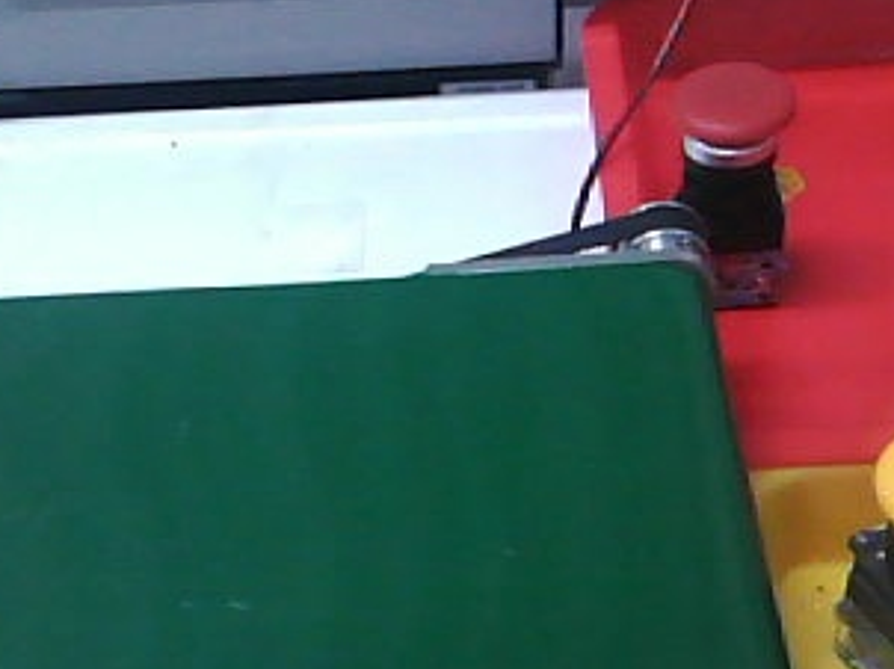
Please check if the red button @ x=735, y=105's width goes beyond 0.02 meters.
yes
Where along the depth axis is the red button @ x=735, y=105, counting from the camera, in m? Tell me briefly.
The red button @ x=735, y=105 has a depth from the camera of 0.433 meters.
